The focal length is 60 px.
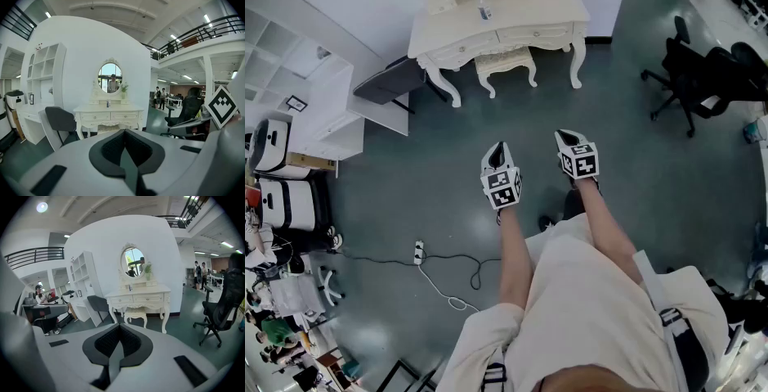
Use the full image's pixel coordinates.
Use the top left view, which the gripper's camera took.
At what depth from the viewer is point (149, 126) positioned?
174.1 cm

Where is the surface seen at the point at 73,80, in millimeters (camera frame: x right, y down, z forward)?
(-931, -323, 994)

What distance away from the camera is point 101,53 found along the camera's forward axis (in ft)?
3.452

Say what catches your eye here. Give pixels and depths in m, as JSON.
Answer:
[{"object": "table", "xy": [110, 115], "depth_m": 0.822}, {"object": "stool", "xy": [110, 128], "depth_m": 0.968}]

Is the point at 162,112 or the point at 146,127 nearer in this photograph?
the point at 146,127

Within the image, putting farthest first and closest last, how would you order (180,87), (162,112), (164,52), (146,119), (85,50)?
(180,87), (164,52), (162,112), (146,119), (85,50)

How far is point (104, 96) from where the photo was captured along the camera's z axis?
3.733 ft

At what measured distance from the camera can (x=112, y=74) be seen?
3.857 ft

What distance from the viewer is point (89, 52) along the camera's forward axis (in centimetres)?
99.9

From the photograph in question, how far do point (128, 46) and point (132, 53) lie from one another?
0.193 m

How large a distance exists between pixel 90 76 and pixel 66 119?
80.3 cm

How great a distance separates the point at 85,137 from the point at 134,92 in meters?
1.419

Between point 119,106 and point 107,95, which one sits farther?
point 107,95

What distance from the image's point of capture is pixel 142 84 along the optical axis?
1.345m

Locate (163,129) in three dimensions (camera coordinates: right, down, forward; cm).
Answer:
(123.1, 94.9, 156.4)

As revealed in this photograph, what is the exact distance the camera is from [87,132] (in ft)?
3.685

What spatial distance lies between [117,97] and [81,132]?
845mm

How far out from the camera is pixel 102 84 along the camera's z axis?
114.8 centimetres
